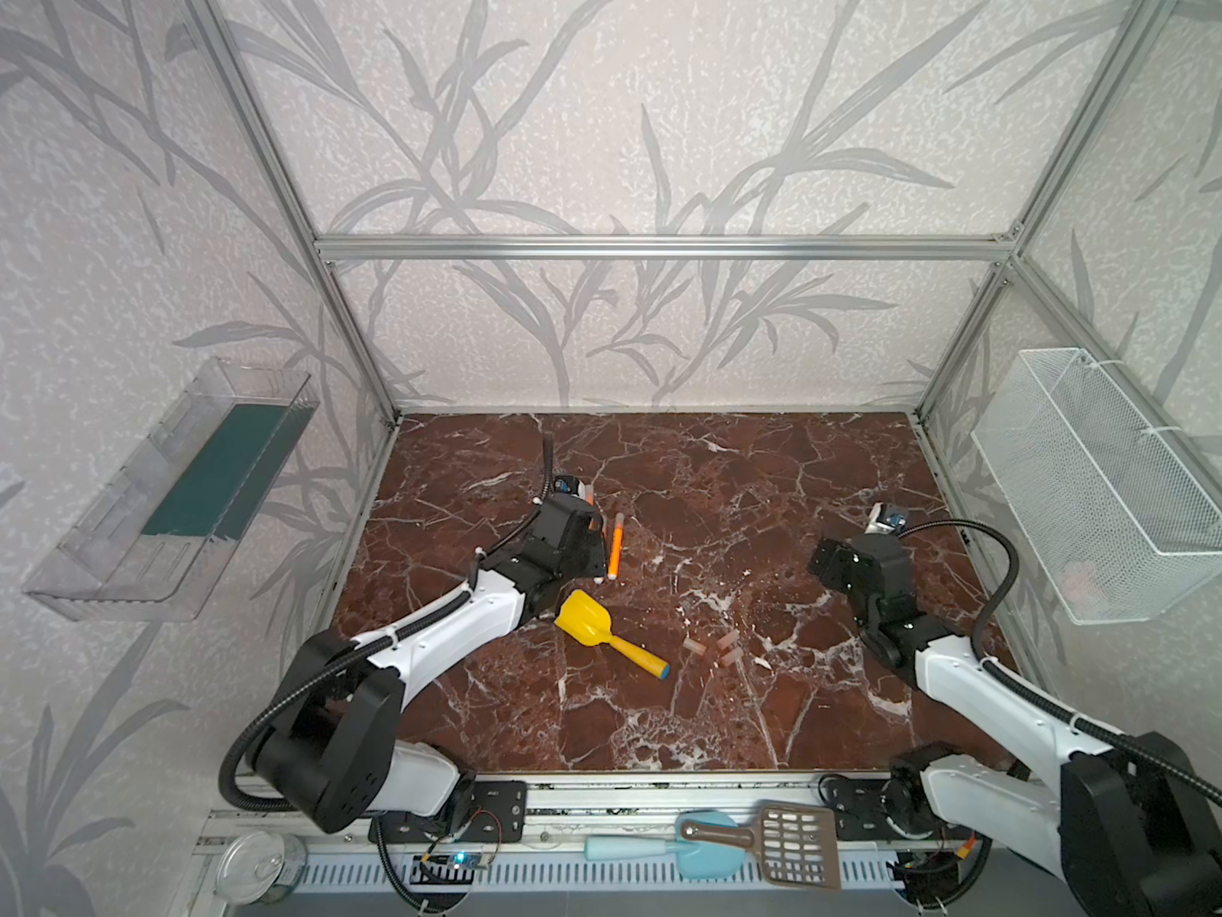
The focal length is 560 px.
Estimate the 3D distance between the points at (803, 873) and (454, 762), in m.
0.460
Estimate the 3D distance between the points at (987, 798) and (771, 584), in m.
0.448
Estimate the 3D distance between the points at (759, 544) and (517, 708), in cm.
49.8
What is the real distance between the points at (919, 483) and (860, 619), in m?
0.534
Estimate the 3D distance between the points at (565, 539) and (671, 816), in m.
0.420
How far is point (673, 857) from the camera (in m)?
0.724
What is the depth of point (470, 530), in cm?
104.3
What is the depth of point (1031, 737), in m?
0.482
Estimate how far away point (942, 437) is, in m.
1.241
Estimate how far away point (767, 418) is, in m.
1.233
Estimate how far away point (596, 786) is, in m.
0.783
